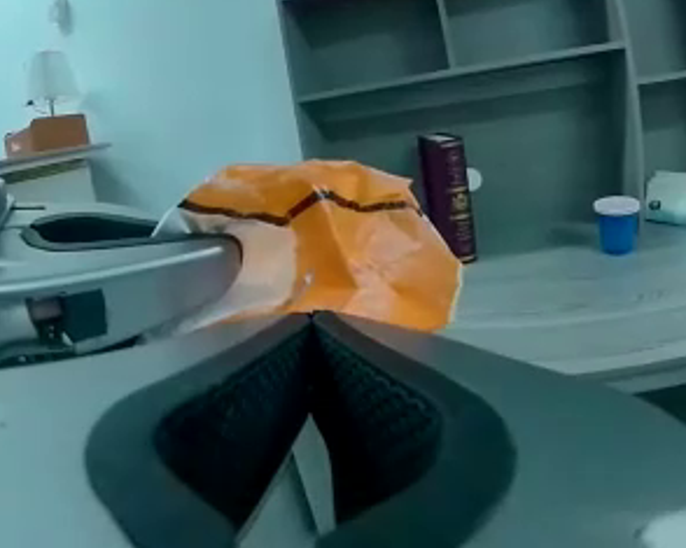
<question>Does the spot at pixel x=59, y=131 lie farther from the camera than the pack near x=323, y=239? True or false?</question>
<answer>True.</answer>
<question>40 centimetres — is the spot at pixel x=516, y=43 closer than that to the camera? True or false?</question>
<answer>False.</answer>
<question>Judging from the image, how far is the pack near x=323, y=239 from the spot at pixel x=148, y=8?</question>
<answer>Approx. 1089 millimetres.</answer>
